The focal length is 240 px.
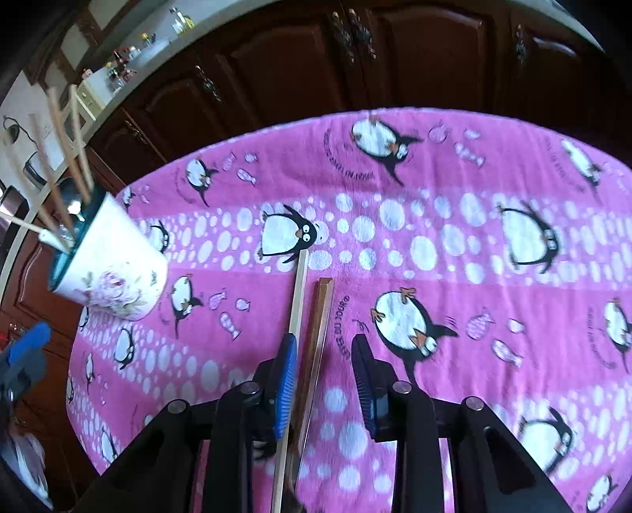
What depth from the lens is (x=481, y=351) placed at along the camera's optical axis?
0.115 meters

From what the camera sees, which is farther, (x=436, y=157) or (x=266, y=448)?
(x=436, y=157)

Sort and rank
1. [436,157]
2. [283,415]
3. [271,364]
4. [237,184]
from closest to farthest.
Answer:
[283,415], [271,364], [436,157], [237,184]

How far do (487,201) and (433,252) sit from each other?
0.196ft

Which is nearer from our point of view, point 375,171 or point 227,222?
point 375,171

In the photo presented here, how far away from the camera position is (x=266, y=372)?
3.73 inches

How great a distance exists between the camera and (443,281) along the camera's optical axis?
0.140 m

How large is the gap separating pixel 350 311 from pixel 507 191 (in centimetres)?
14.6

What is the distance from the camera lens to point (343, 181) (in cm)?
17.9

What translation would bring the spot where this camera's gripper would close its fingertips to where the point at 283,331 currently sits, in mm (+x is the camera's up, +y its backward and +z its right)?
(3, -30, -24)

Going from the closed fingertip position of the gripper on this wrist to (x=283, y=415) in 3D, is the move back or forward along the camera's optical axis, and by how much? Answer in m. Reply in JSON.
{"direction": "back", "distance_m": 0.052}

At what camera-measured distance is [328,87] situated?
1.591 ft

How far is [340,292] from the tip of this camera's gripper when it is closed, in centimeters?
4.3

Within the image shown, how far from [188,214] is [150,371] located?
0.177m

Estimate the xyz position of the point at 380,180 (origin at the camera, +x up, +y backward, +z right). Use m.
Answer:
(0.075, -0.168, 0.046)

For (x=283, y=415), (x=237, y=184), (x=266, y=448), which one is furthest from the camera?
(x=237, y=184)

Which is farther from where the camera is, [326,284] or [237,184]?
[237,184]

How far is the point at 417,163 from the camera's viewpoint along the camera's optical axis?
15.4 cm

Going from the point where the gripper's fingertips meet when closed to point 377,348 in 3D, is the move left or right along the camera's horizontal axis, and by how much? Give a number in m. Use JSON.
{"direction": "right", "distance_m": 0.034}

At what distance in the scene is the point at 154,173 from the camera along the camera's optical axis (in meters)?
0.264

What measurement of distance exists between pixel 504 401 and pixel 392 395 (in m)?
0.087

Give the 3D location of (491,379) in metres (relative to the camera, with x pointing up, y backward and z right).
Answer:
(-0.057, -0.105, 0.099)

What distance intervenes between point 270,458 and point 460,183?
22.6cm

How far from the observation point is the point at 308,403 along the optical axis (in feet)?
0.429

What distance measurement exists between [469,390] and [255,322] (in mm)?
146

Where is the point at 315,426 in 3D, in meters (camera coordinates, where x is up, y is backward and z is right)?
(-0.085, -0.125, -0.002)

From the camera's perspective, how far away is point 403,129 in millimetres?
152
